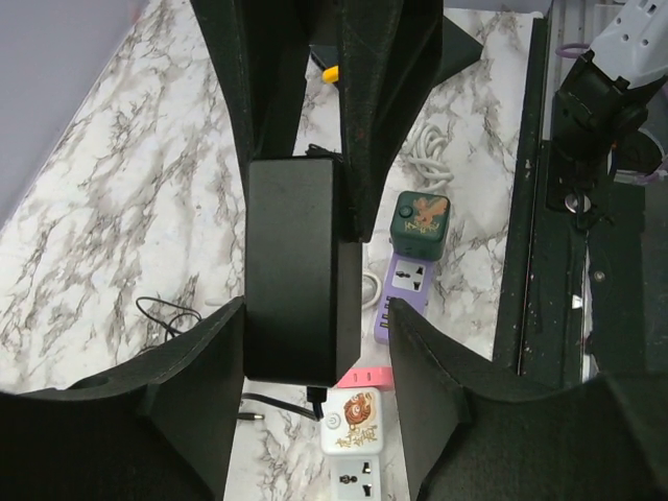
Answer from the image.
How is the dark green cube adapter positioned relative to the gripper's fingertips? Answer with x, y, z in cm, where the camera axes are x forward, y left, z up.
[28.5, -9.5, 5.7]
the fingertips are the origin. camera axes are x forward, y left, z up. where is the purple power strip, in cm?
[32.6, -9.0, -0.5]
Please report the offset of the white plug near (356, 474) from the fingertips as a signed x, y, z triple in cm along the camera axes x forward, y left, z up.
[25.0, -2.5, -19.6]
